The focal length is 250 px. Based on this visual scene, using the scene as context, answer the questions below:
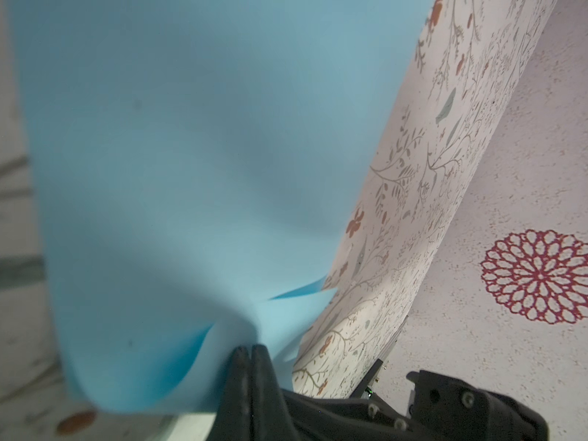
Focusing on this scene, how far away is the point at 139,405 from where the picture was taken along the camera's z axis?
0.205 feet

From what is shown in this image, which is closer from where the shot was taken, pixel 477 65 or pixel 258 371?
pixel 258 371

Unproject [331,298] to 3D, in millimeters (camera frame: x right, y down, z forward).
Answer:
(21, 45, 157)

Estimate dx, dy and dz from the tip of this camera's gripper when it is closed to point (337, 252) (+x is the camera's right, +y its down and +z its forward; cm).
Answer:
(3.8, -3.4, 4.3)

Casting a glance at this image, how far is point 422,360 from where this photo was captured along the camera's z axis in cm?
70.4

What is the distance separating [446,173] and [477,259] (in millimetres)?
416

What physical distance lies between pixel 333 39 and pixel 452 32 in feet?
0.378

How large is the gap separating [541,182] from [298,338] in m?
0.656

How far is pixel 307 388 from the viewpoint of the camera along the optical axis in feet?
0.642

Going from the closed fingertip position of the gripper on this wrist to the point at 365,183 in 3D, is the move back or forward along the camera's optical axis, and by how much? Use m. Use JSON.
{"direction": "forward", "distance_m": 0.038}

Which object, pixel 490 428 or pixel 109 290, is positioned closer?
pixel 109 290

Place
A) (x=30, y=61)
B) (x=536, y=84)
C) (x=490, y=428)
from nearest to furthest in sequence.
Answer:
(x=30, y=61)
(x=490, y=428)
(x=536, y=84)

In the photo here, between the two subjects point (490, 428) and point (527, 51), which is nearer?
point (490, 428)

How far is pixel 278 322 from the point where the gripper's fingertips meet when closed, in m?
0.019

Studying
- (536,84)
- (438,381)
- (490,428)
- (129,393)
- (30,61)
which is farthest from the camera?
(536,84)

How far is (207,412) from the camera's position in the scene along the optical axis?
0.088 meters

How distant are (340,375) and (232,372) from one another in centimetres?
24.8

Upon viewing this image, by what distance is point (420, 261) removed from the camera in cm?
45.4

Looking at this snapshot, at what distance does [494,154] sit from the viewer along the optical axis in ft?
1.970

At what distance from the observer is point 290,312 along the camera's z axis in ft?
0.372

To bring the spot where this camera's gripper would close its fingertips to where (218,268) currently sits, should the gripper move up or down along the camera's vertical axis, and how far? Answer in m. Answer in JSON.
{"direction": "up", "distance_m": 0.037}

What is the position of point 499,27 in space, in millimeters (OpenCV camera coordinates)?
(163, -147, 231)

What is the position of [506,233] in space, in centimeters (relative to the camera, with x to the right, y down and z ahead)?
(43.7, 2.6, 60.2)

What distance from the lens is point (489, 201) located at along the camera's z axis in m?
0.610

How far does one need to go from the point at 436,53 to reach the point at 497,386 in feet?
2.432

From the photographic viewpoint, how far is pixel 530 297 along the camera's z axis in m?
0.592

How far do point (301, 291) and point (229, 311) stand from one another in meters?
0.046
